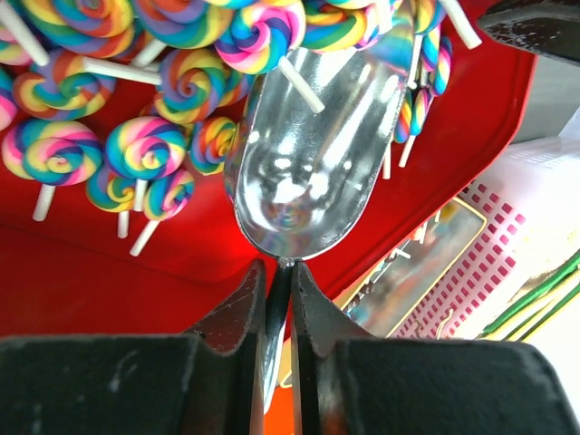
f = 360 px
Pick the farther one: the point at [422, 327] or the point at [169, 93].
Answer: The point at [422, 327].
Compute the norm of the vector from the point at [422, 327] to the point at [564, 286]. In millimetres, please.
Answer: 135 mm.
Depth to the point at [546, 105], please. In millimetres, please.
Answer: 345 mm.
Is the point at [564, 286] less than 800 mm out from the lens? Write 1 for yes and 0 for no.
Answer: 1
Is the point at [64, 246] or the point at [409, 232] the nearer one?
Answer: The point at [64, 246].
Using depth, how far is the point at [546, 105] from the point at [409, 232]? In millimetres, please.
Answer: 269 mm.
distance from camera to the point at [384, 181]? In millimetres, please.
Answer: 206 mm.
